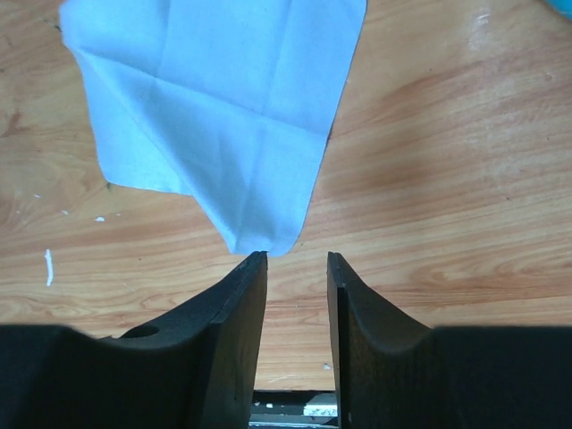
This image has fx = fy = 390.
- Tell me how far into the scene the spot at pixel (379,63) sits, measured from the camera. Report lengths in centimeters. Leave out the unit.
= 15.3
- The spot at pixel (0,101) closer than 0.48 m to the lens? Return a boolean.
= True
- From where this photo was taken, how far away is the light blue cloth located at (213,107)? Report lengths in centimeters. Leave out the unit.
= 18.4
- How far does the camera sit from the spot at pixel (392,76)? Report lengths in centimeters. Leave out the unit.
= 15.3
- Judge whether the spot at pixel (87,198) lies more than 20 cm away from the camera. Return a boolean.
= True
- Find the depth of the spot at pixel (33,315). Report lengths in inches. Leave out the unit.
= 12.1
